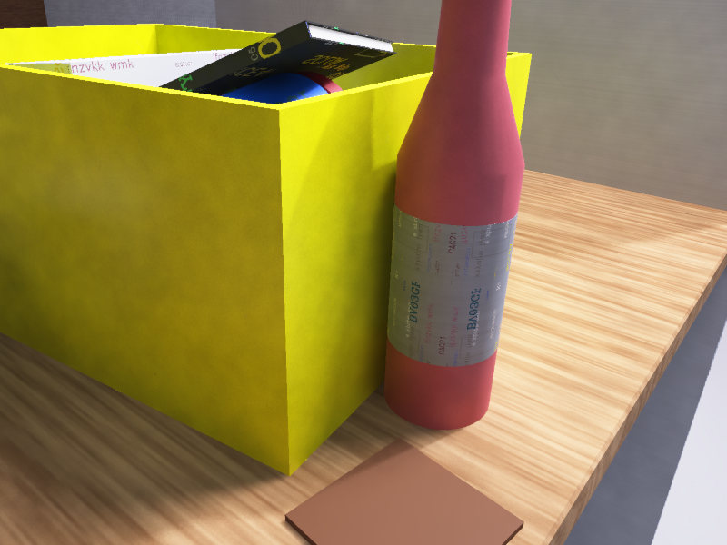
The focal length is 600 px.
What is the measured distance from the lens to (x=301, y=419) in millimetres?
279

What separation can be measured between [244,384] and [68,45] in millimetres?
430

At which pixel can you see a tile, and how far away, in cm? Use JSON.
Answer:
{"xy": [402, 506], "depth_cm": 26.4}

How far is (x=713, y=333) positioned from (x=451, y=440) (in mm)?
549

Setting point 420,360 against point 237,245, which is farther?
point 420,360

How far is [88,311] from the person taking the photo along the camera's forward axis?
324 mm

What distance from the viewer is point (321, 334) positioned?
276 millimetres

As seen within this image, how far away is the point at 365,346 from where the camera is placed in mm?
321

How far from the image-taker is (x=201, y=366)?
28.9 centimetres

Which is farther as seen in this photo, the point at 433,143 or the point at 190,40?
the point at 190,40

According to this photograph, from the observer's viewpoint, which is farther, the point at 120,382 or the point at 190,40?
the point at 190,40

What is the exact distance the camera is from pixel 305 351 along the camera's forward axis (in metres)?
0.268

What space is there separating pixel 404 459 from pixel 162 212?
0.532 feet

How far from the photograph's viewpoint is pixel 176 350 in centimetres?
29.4

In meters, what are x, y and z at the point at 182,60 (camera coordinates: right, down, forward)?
(-0.119, -0.139, 0.393)

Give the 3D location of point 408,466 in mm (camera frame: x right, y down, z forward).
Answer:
(22, 93, 287)

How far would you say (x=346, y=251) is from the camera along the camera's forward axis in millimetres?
277

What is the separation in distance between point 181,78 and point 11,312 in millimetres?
180
